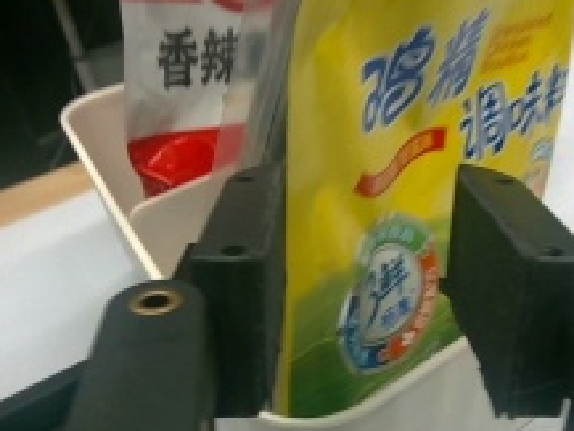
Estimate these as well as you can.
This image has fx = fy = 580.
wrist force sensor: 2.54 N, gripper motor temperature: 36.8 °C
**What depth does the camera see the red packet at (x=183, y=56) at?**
269 mm

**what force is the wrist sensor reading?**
the wrist force sensor reads 2.54 N.

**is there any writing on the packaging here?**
yes, there is

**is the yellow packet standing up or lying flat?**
the yellow packet is standing upright.

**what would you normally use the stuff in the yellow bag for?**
seasoning food

